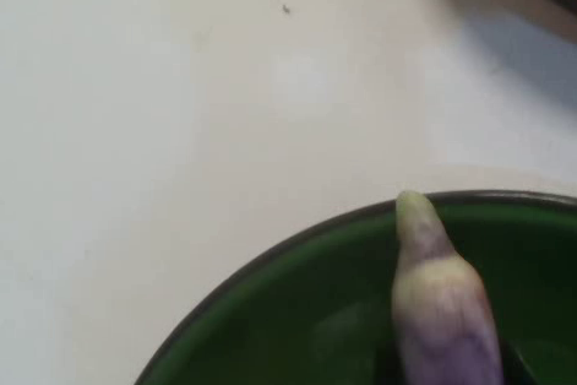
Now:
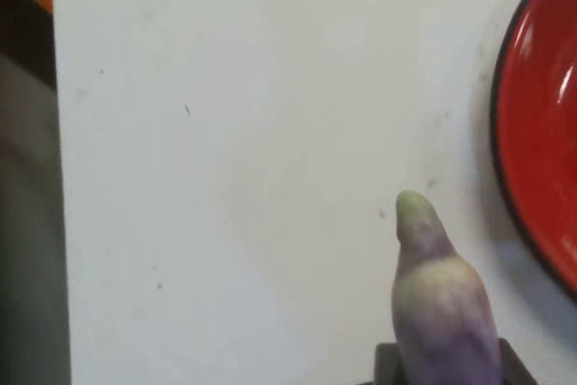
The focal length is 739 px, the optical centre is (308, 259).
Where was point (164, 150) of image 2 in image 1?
out of view
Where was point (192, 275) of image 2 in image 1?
[34, 157]
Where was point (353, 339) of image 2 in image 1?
[276, 191]
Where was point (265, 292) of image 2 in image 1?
[139, 156]
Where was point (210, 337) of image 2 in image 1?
[71, 238]
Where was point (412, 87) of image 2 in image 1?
out of view
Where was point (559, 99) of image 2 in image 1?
out of view
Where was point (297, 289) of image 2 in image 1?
[183, 142]
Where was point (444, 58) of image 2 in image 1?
out of view
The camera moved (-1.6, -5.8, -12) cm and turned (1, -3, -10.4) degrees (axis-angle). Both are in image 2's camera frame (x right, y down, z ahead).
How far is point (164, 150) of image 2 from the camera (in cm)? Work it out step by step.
Same point in image 1: out of view, so can't triangulate
Estimated depth ≈ 43.0 cm
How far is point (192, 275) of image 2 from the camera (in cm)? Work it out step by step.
Same point in image 1: (34, 157)
Lens distortion: small
Without the rotation = (34, 157) rotated by (-1, 3, 10.4) degrees = (99, 128)
Disparity in y = 128 - 275 = -147 px
Pixels from centre = 128 - 259 = -131 px
Depth = (focal length · move down - pixels from centre · move ahead) / disparity = (739 · (-5.8) - (-131) · (-12)) / (-147) = (-4286.2 - 1572) / (-147) = -5858.2 / (-147) = 39.9 cm
